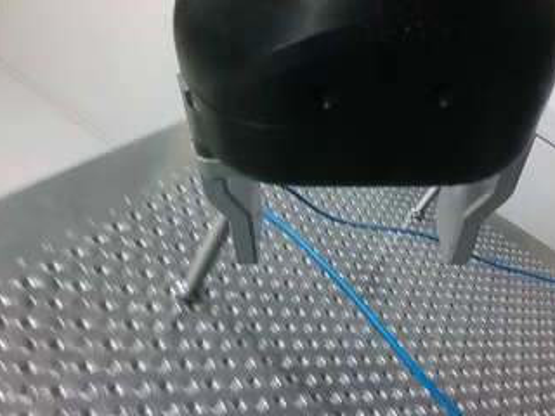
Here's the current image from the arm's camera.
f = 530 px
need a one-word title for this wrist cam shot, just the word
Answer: Gripper
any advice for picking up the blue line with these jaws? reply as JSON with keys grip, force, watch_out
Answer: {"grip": "pinch across its length", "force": "light", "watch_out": "don't scrape the bumpy metal surface or snag the metal rods"}
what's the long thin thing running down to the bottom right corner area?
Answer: a blue cable or cord
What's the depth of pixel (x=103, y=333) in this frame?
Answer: Maybe 31.5 cm.
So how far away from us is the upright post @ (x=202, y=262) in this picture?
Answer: It's 34.4 cm away.
